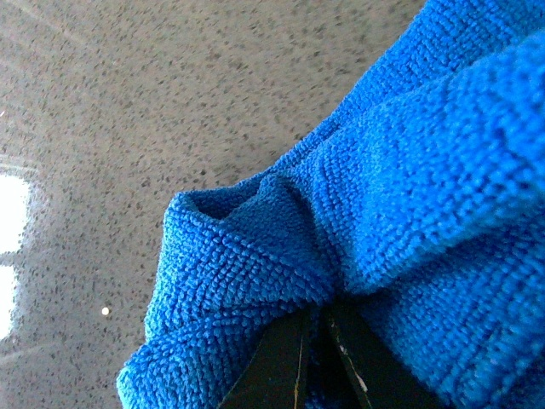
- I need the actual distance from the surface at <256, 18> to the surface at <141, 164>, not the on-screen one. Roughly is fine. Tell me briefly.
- About 9cm, straight-line.
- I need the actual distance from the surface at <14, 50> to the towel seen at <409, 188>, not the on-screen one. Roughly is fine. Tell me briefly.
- About 27cm, straight-line.
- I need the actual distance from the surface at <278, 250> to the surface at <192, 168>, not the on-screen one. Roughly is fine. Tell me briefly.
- About 9cm, straight-line.
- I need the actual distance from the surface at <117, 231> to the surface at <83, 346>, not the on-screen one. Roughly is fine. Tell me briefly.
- About 6cm, straight-line.
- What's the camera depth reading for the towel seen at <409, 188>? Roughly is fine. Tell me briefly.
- 7cm from the camera.
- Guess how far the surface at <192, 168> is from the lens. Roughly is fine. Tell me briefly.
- It's 16cm away.
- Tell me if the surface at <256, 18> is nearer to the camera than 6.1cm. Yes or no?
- No.
